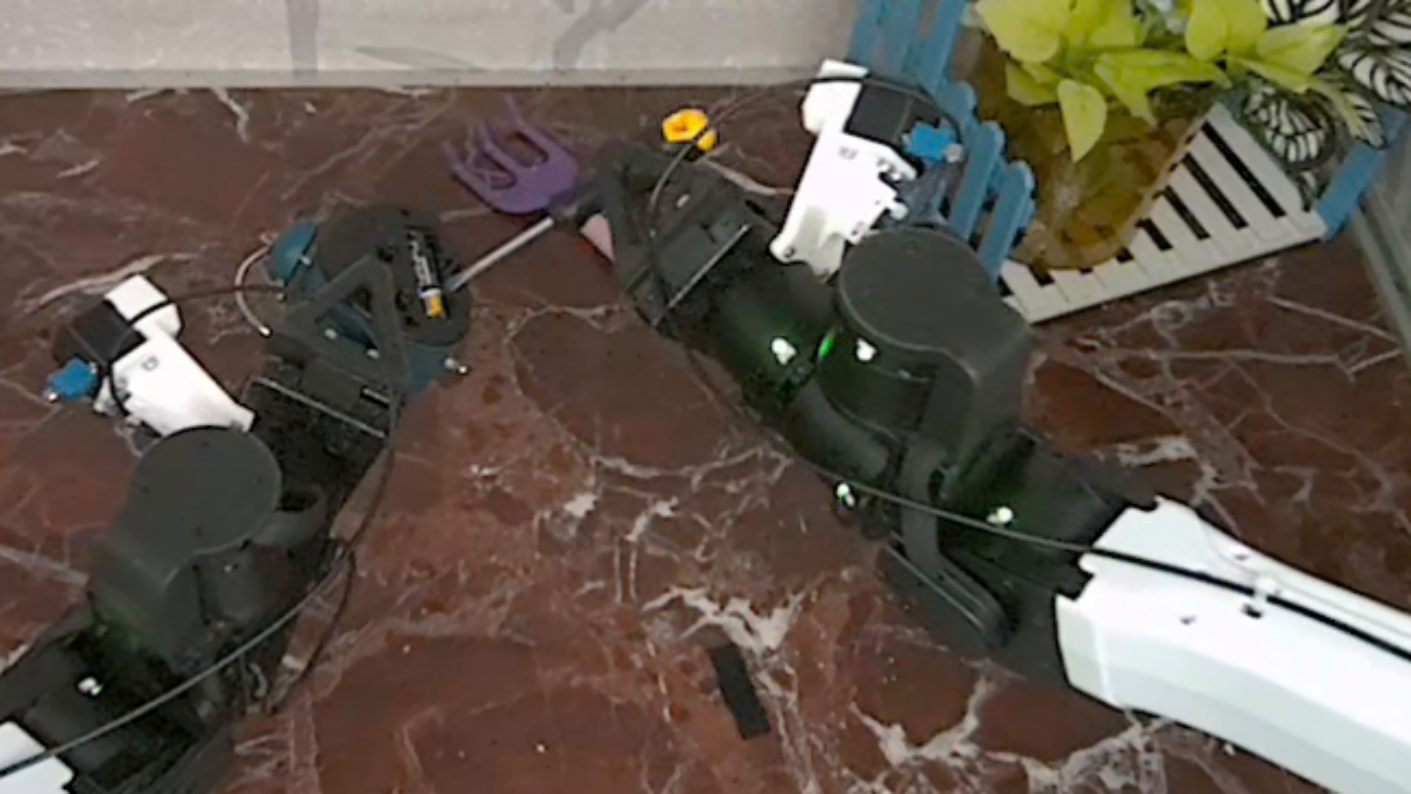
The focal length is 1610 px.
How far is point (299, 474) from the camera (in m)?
0.684
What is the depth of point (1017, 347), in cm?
56.6
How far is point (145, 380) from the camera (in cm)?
70.5
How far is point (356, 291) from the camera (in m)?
0.747
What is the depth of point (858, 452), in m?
0.627
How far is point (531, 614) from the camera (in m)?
0.956
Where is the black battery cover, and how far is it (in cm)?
(738, 692), 93.1 cm
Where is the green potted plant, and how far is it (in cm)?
(1287, 11), 89.9 cm
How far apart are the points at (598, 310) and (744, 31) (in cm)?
28.4
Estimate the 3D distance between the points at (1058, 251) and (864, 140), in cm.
49.0
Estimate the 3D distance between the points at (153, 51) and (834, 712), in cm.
70.5
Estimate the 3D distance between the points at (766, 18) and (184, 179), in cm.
45.7
